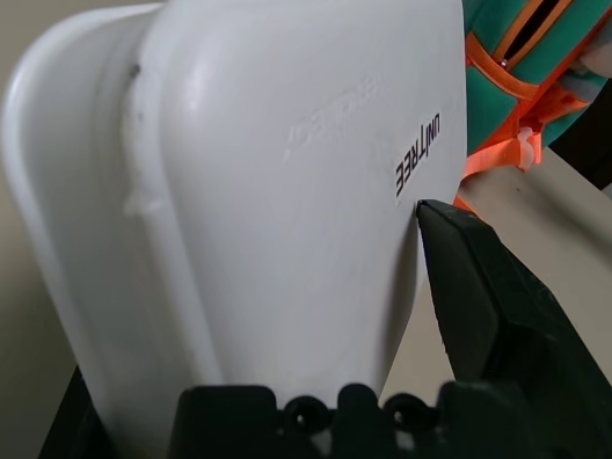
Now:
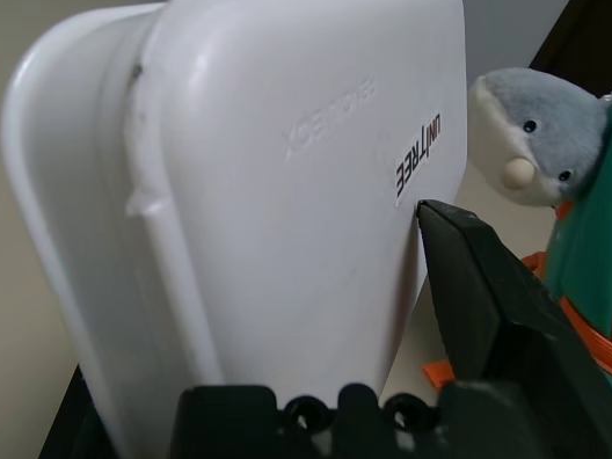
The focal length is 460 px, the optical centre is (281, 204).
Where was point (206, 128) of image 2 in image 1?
moved
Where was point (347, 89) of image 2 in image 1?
moved
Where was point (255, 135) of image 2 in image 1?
moved
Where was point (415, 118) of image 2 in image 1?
moved
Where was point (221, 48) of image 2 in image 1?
moved
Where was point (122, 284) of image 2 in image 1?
on the gripper
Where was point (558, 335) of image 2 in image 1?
on the gripper
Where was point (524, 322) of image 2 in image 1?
on the gripper
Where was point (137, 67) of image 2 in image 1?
on the gripper
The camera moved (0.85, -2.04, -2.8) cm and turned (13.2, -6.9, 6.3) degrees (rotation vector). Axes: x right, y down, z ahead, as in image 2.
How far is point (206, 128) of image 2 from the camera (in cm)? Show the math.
Match in image 1: it moved, so can't triangulate
Estimated depth ≈ 5.5 cm
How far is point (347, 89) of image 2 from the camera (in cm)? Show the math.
Match in image 1: it moved, so can't triangulate
Estimated depth ≈ 8.9 cm
